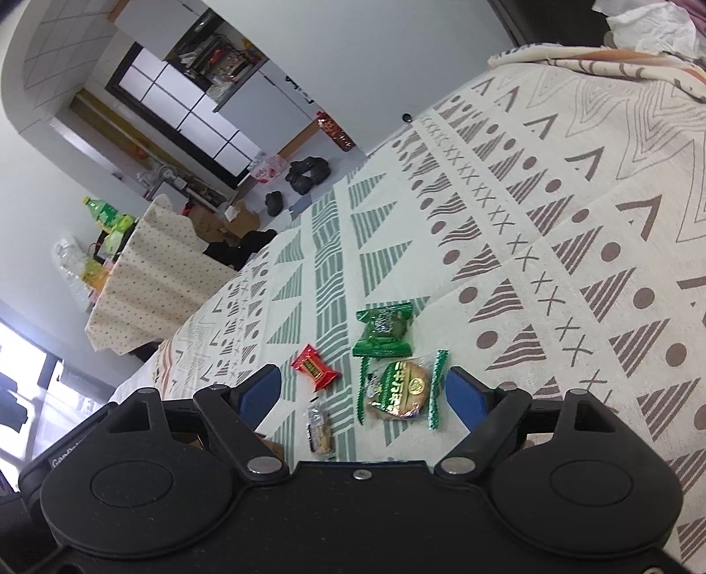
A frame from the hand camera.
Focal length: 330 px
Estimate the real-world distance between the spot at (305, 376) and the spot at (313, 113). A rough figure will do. Approx. 2457mm.
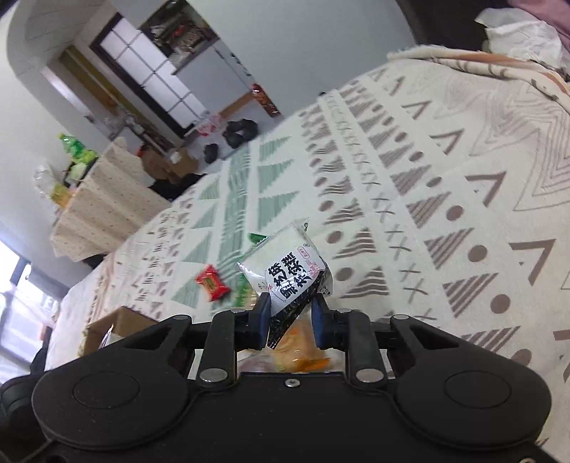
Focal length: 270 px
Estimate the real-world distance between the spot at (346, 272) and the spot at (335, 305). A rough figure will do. Approx. 33mm.
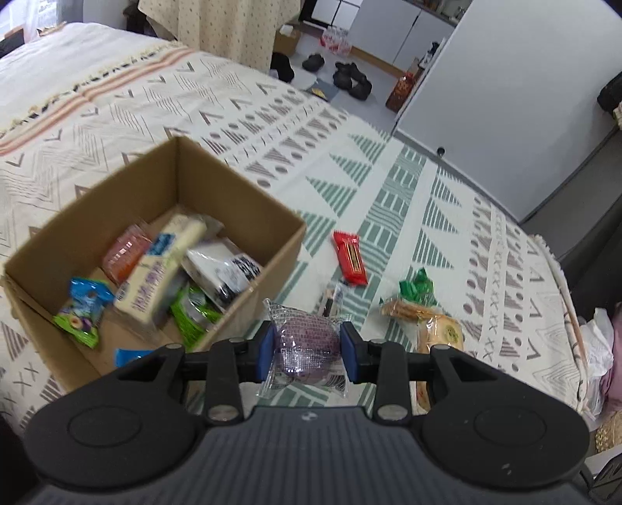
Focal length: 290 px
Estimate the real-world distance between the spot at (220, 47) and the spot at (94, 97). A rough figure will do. Approx. 452mm.
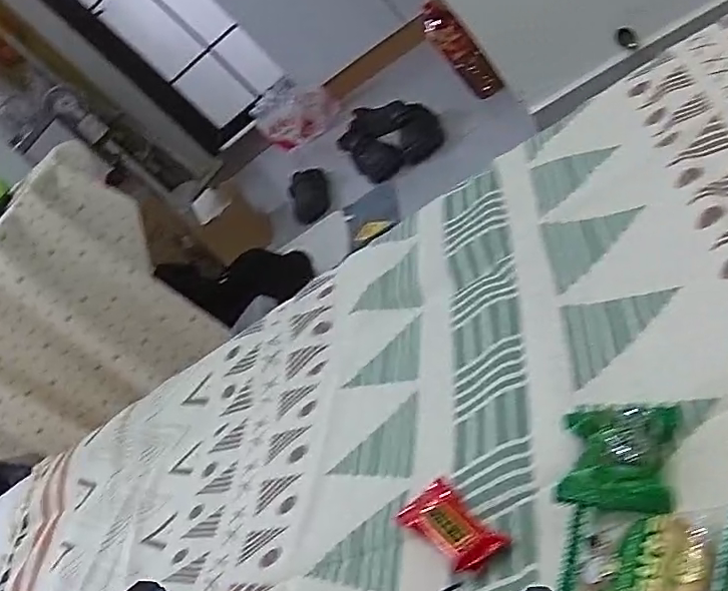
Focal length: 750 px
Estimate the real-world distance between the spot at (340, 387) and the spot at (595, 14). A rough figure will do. Approx. 1175mm.
